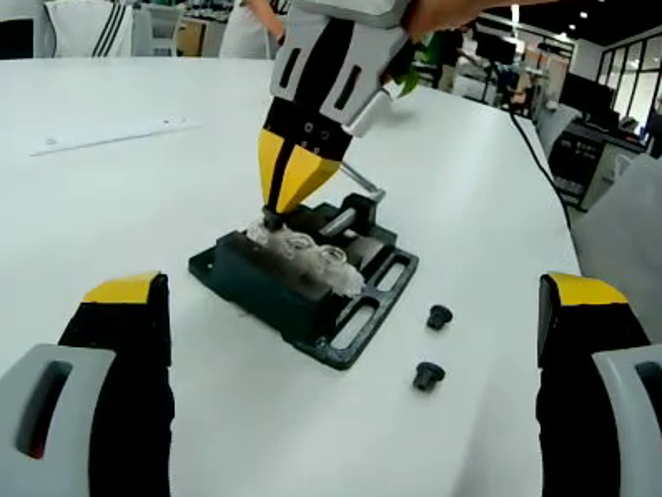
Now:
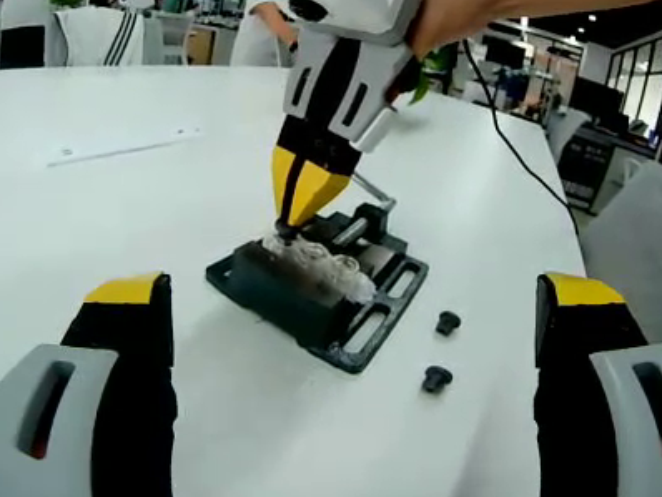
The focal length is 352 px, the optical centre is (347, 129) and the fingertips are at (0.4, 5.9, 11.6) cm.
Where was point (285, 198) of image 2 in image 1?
[273, 184]
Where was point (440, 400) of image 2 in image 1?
[433, 398]
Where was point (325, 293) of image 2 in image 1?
[311, 285]
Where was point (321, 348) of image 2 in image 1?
[307, 343]
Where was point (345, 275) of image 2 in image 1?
[331, 266]
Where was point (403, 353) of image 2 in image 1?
[393, 348]
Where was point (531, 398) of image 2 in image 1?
[533, 397]
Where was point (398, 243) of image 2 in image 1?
[387, 235]
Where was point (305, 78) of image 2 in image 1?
[294, 59]
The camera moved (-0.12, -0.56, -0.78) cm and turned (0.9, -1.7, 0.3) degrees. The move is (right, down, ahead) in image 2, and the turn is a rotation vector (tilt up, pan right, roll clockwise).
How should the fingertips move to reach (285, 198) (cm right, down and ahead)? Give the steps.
Same point in image 1: (273, 184)
Lens distortion: small
Without the rotation = (273, 184) rotated by (-0.9, 1.7, -0.3) degrees = (284, 190)
Shift in y = 190 - 198 = -8 px, too small to triangulate
Depth by eye ≈ 22.8 cm
Right of the camera ≈ -4.1 cm
Down from the camera ≈ 4.6 cm
Offset = (right, down, depth) - fingertips = (-4.1, 4.6, 22.8) - (0.4, 5.9, 11.6) = (-4.5, -1.3, 11.2) cm
Between the fingers? no
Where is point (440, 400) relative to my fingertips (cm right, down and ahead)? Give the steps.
Same point in image 1: (433, 398)
Lens distortion: too large to triangulate
Depth by eye ≈ 17.5 cm
Right of the camera ≈ 6.2 cm
Down from the camera ≈ 17.9 cm
Offset = (right, down, depth) - fingertips = (6.2, 17.9, 17.5) - (0.4, 5.9, 11.6) = (5.8, 12.0, 5.9) cm
Between the fingers? no
